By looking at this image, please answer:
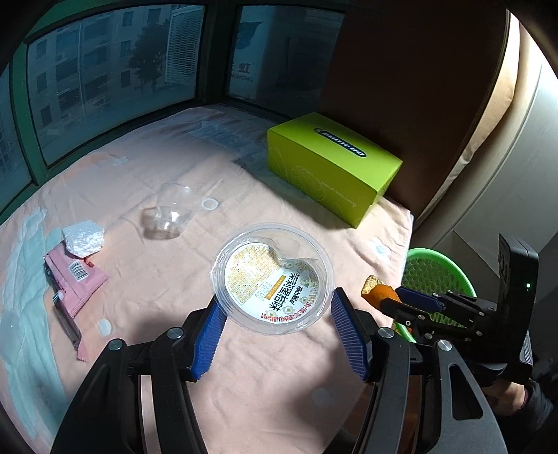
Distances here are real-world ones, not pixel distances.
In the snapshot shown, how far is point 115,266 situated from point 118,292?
3.9 cm

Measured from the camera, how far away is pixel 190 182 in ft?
1.113

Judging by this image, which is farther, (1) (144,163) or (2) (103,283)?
(1) (144,163)

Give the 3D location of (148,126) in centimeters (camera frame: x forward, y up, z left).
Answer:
(46.4, 31.2, 36.6)

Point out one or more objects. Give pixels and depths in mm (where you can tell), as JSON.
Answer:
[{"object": "white foam chunk", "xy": [83, 241]}, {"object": "round clear plastic lid", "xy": [272, 279]}, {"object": "clear cup", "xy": [170, 213]}, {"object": "pink wrapper", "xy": [73, 283]}, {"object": "pink blanket", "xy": [244, 195], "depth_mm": 339}]

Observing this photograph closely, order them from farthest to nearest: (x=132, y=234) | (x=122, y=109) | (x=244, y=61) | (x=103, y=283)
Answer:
(x=244, y=61) > (x=122, y=109) > (x=132, y=234) > (x=103, y=283)

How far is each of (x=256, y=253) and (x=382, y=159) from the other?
29.8 cm

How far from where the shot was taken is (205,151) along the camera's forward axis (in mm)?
410

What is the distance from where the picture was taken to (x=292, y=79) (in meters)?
0.599

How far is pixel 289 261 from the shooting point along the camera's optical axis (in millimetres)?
127

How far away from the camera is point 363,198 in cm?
28.5

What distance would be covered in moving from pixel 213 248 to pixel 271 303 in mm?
174

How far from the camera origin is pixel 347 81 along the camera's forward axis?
0.319m

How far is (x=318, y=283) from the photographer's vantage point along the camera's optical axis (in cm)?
11.9

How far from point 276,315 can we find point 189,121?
0.598 metres

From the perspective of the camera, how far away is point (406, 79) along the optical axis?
0.253 m

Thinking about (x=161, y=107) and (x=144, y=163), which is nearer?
(x=144, y=163)

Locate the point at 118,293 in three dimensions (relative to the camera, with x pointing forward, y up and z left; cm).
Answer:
(19.9, -6.8, 19.2)
